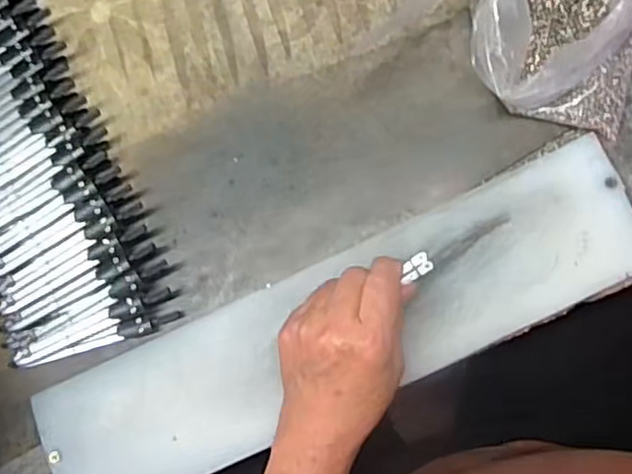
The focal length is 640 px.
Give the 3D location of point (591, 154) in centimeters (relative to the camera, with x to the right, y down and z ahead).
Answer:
(17.7, -5.3, 40.2)

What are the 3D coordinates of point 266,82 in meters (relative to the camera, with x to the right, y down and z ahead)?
(-0.033, -0.104, 0.449)

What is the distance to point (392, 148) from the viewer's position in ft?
1.40

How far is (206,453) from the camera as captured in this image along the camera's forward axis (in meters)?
0.40

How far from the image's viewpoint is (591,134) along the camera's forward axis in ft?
1.32

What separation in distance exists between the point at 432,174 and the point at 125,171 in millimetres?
204

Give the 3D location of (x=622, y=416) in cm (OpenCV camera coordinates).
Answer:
(24.1, 14.1, 48.1)

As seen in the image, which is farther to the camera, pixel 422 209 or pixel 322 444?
pixel 422 209

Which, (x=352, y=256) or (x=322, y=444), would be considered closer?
(x=322, y=444)

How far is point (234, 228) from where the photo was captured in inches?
17.12

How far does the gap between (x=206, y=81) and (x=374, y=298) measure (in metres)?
0.20

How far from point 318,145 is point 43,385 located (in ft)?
0.78

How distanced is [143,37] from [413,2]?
0.19 meters

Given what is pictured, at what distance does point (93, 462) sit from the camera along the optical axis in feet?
1.34

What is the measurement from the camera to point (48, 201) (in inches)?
17.18

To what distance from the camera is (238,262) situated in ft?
1.42

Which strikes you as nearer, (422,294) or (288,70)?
(422,294)

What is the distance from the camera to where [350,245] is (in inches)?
16.57

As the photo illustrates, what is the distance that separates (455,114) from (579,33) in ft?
0.31

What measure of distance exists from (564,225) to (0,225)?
36.7 cm

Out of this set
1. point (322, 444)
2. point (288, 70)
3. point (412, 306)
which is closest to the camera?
point (322, 444)

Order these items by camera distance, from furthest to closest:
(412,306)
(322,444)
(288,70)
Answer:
(288,70), (412,306), (322,444)

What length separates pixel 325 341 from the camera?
1.130 feet
